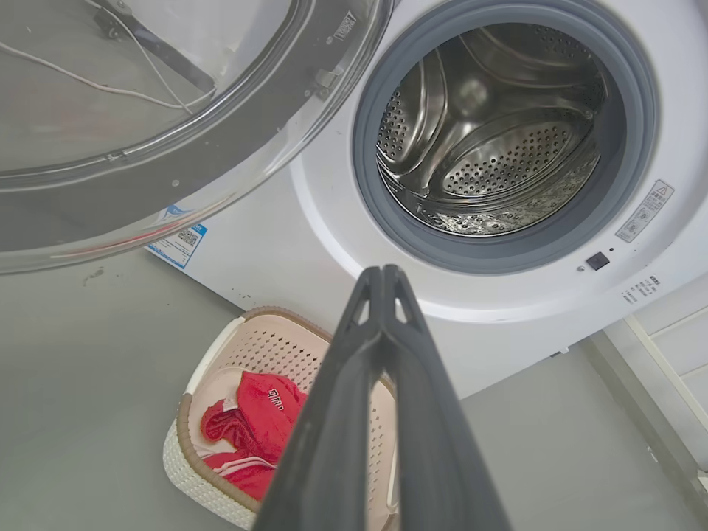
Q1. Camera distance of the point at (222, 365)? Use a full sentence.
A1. Along the camera's viewing axis, the point at (222, 365) is 54.2 centimeters out.

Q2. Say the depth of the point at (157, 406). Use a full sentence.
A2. The point at (157, 406) lies at roughly 51.2 centimeters from the camera.

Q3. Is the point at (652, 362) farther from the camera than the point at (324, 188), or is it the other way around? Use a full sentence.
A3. Between the point at (652, 362) and the point at (324, 188), the greater distance from the camera belongs to the point at (652, 362).

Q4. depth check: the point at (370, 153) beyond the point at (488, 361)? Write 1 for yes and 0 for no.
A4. 0

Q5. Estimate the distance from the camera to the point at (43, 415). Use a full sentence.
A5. Seen from the camera, the point at (43, 415) lies at a depth of 44.2 centimeters.

